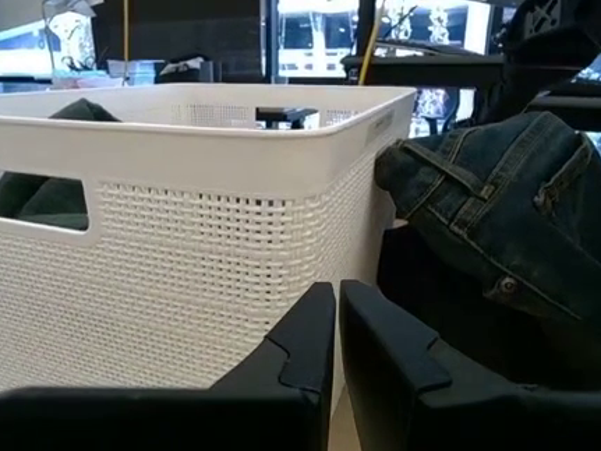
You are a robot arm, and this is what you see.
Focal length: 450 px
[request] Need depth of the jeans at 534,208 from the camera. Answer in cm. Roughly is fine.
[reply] The estimated depth of the jeans at 534,208 from the camera is 27 centimeters.
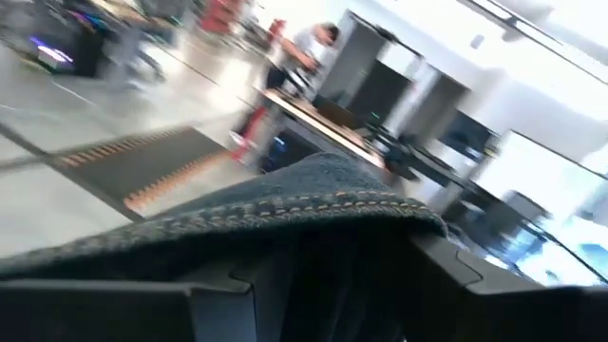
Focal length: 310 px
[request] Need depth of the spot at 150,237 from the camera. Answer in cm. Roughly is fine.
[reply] The estimated depth of the spot at 150,237 from the camera is 7 centimeters.
